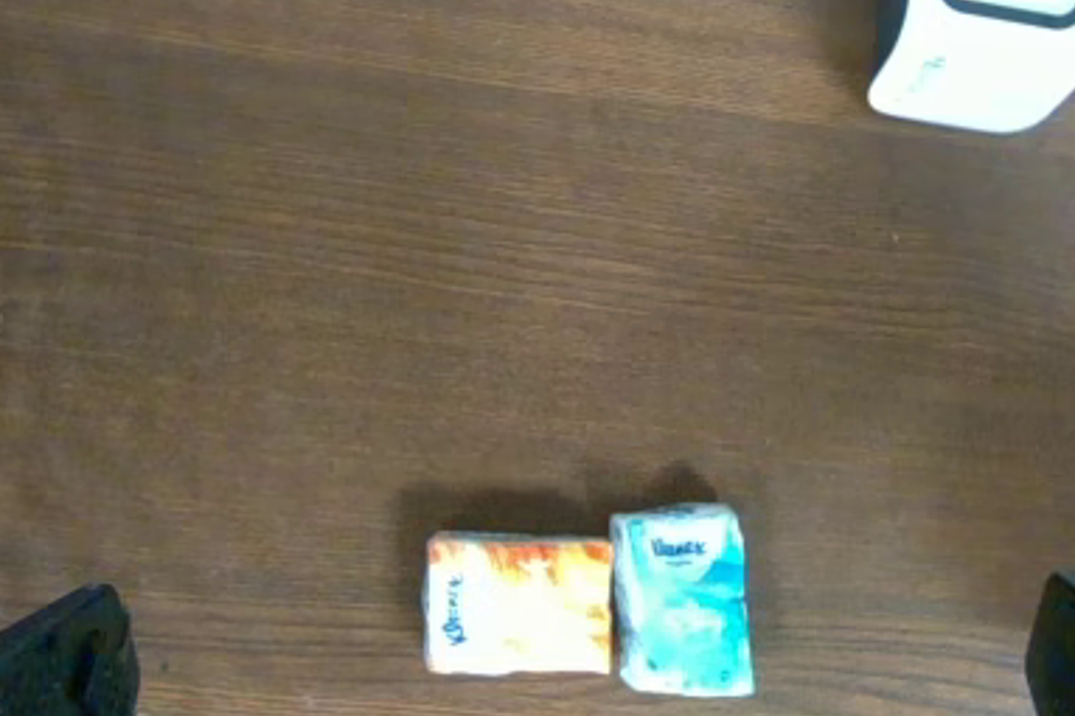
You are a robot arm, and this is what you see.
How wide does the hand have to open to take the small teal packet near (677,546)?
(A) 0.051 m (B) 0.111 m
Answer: A
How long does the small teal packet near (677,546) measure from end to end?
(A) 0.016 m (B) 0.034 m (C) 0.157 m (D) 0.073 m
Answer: D
